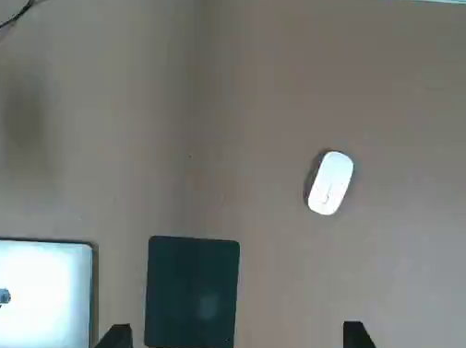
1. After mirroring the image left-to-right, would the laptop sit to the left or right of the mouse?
Right.
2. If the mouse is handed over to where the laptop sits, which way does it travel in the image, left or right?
Left.
